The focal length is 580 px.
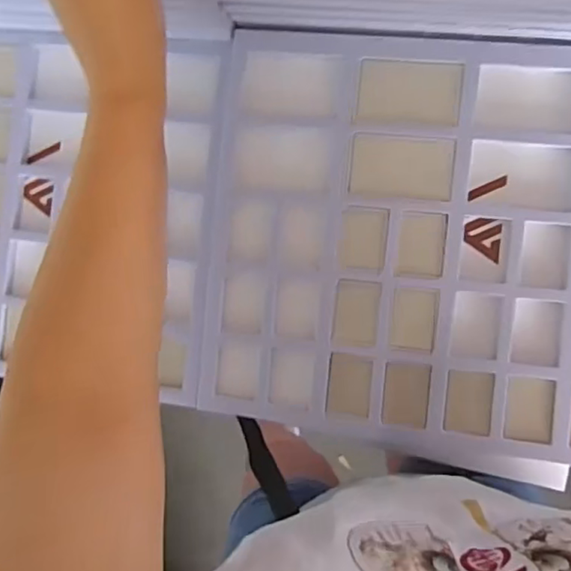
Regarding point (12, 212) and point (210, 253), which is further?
point (12, 212)

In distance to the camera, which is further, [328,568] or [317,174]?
[317,174]

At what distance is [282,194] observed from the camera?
20.28 inches

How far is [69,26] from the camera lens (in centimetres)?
33.6

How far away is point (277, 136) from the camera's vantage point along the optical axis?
50.7 centimetres

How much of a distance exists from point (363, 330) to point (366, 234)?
0.084 meters

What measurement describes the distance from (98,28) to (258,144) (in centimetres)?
19.9

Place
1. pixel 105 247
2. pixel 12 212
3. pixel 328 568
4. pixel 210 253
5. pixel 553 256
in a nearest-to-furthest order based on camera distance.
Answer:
pixel 328 568, pixel 105 247, pixel 553 256, pixel 210 253, pixel 12 212

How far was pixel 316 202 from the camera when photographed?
0.510m

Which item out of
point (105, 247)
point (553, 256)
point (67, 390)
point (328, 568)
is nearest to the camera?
point (328, 568)

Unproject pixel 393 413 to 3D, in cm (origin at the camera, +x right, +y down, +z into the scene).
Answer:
(9.5, 11.1, 51.3)

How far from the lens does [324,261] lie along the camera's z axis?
51.6cm

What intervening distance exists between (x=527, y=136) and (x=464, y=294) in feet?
0.475

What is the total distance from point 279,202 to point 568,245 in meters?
0.251

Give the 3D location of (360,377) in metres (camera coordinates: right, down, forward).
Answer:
(0.068, 0.081, 0.518)

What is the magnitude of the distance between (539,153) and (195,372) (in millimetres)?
364

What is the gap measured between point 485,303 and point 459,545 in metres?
0.236

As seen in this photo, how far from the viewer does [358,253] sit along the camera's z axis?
0.507 m

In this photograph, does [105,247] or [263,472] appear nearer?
[105,247]

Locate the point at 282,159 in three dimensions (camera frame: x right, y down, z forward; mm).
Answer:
(-2, -111, 509)

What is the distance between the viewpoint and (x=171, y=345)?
56.5cm

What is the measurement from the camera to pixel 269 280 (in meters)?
0.530

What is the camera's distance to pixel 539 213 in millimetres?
479
